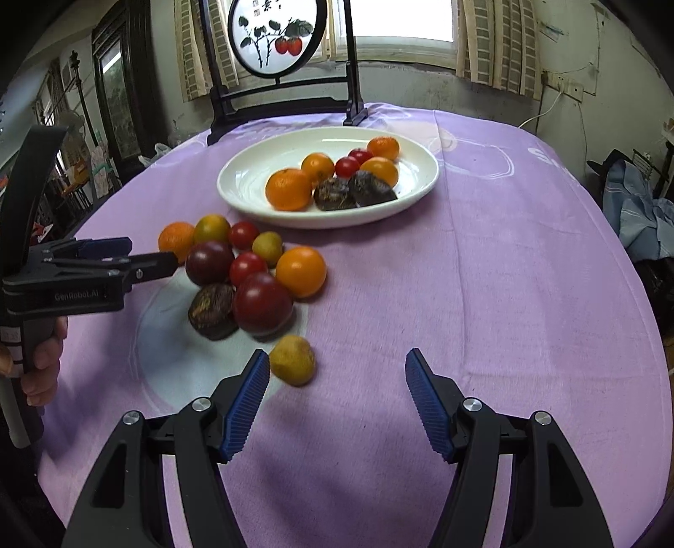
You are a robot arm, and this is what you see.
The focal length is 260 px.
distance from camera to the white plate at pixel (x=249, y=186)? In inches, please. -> 11.2in
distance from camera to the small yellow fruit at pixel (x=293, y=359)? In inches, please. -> 5.1in
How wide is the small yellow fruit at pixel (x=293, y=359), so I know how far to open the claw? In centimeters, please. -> 2.7cm
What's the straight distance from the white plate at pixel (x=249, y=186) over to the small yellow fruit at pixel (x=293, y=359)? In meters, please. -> 0.238m
